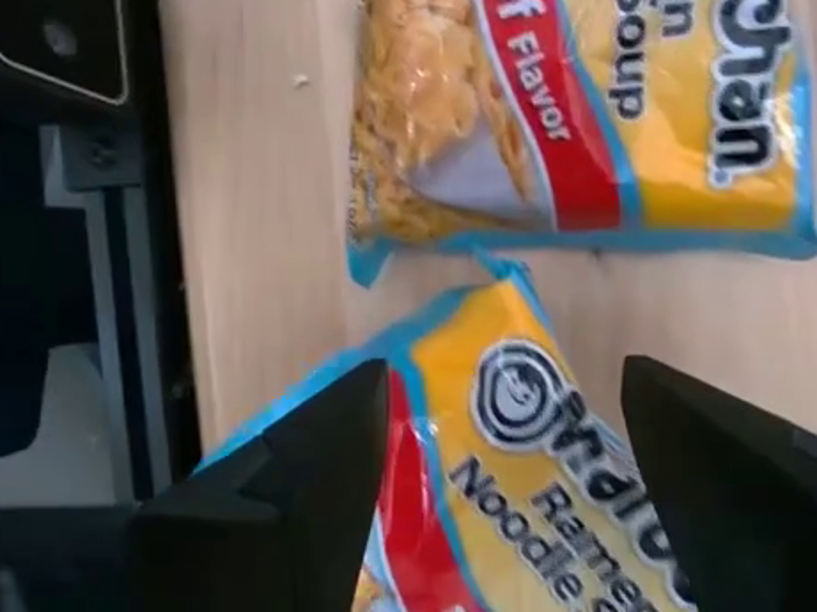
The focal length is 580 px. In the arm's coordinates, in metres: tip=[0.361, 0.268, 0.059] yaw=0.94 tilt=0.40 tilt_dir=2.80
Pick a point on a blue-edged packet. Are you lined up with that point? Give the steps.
Blue-edged packet: pixel (527, 470)
Spot straight below the gripper: (510, 381)
Offset right in the image: about 0.004 m
Offset up in the image: about -0.018 m
Image right, in the arm's axes = (cos(yaw), sin(yaw)) = (cos(0.94), sin(0.94)) = (0.590, 0.808)
Image up, in the arm's axes = (-sin(yaw), cos(yaw)) = (-0.808, 0.590)
Move = offset right * image right + offset up * image up = 0.004 * (0.590, 0.808) + (-0.018) * (-0.808, 0.590) = (0.017, -0.007) m
New position = tip + move = (0.361, 0.268) + (0.017, -0.007) = (0.378, 0.261) m
Length of the move = sqrt(0.017^2 + (-0.007)^2) = 0.018 m
Lined up (within 0.02 m)? 0.018 < 0.02, so yes
